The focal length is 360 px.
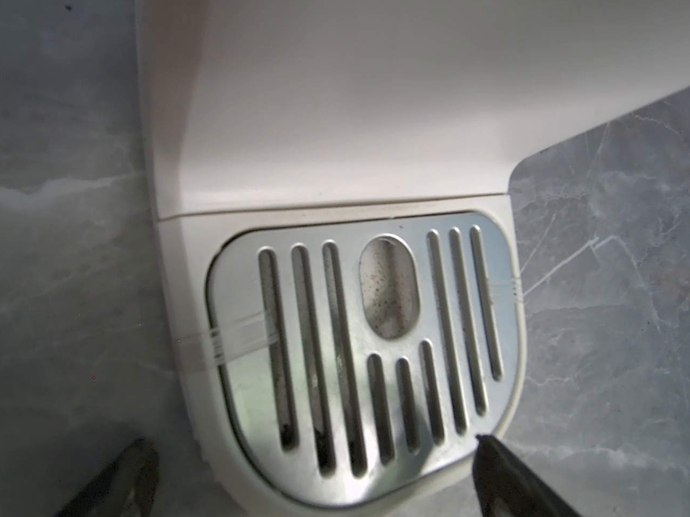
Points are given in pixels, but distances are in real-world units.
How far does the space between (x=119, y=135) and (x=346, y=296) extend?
0.256 ft

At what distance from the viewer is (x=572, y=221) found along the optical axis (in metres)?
0.192

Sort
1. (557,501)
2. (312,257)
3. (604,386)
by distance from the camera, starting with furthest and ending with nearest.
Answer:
(604,386) → (312,257) → (557,501)

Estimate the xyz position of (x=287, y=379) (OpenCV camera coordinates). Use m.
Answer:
(-0.015, 0.028, 0.090)

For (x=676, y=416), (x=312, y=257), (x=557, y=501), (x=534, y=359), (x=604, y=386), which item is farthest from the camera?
(x=676, y=416)

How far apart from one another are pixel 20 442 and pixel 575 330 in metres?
0.215

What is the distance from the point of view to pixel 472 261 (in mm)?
120

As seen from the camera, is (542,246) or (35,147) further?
(542,246)

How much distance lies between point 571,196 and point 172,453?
0.206m

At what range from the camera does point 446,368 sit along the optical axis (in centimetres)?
11.2

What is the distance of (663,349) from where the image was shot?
217 millimetres

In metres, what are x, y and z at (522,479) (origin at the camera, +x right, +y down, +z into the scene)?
(0.037, 0.043, 0.079)

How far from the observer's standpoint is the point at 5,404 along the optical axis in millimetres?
82

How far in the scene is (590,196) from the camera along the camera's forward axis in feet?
0.659

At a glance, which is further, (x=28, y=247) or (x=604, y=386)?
(x=604, y=386)

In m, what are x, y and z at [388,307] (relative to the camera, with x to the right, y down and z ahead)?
(0.013, 0.014, 0.112)

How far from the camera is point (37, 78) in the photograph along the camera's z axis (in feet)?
0.297

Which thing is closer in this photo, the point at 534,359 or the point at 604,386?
the point at 534,359

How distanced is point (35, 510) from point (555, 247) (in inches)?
8.38

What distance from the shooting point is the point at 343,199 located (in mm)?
103

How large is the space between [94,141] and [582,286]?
0.705 feet

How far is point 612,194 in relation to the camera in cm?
21.1

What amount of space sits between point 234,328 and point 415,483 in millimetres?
65
